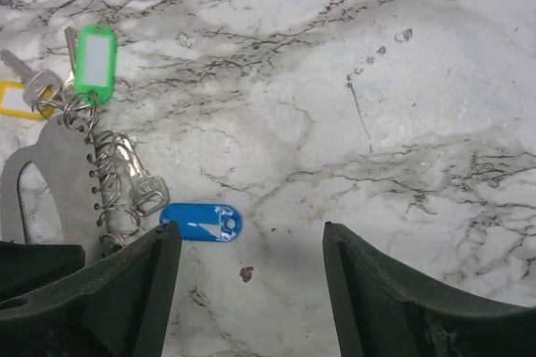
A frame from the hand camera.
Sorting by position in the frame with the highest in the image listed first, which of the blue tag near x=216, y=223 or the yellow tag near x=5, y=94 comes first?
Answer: the yellow tag
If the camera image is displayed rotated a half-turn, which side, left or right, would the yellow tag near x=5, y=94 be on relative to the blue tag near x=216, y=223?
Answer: right
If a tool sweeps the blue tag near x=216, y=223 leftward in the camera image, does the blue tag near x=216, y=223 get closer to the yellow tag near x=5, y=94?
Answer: yes
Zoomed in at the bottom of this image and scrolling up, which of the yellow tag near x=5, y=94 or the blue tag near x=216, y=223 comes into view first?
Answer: the blue tag
